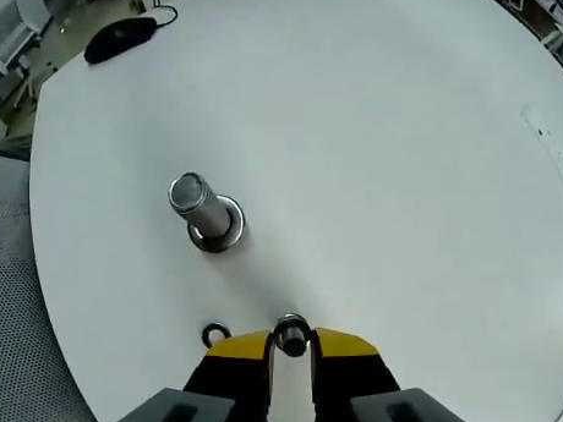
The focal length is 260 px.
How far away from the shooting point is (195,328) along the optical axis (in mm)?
160

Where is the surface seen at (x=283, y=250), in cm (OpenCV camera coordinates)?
(0.1, 2.7, 17.8)

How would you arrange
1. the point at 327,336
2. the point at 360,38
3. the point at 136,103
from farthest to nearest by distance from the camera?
the point at 360,38 > the point at 136,103 > the point at 327,336

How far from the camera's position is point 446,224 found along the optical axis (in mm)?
185

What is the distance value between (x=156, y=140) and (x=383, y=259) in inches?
8.39

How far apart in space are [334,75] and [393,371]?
269 mm

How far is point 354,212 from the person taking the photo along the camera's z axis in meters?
0.187

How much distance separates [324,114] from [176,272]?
0.581 ft

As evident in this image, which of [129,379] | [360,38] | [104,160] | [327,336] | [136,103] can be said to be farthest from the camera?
[360,38]

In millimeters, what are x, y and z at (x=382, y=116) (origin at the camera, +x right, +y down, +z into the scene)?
(94, -88, 215)

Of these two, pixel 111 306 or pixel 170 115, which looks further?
pixel 170 115

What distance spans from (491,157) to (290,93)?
227 millimetres

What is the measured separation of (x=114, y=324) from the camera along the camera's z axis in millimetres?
156

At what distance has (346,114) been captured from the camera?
0.701 feet

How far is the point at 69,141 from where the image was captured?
0.207 meters

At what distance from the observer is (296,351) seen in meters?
0.123

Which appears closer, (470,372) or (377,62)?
(470,372)

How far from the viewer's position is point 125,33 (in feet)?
0.736

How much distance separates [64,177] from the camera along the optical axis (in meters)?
0.194

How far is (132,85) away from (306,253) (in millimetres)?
256

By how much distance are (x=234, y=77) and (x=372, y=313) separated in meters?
0.240

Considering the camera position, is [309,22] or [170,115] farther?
[309,22]

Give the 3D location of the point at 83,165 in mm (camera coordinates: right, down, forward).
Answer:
(-196, -47, 197)
